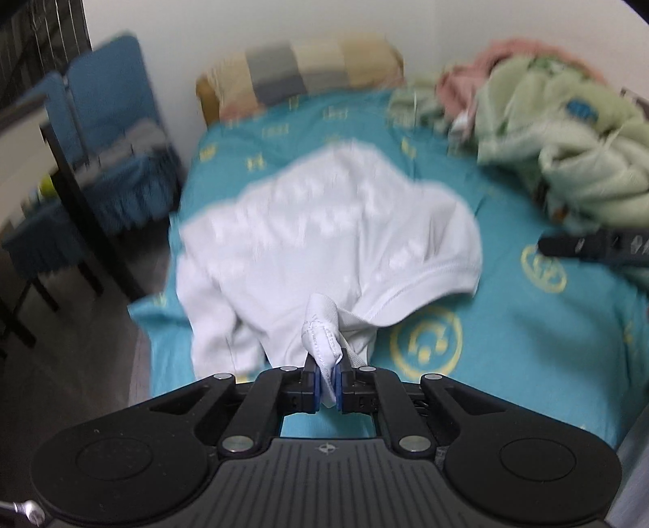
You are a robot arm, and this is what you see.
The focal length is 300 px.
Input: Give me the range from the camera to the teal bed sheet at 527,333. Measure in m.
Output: 0.255
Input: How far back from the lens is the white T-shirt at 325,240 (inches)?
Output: 11.6
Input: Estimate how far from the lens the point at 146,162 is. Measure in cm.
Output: 78.0
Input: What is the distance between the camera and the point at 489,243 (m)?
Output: 0.351
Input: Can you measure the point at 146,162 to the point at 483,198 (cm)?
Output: 92.8
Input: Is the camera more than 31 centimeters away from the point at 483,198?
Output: yes
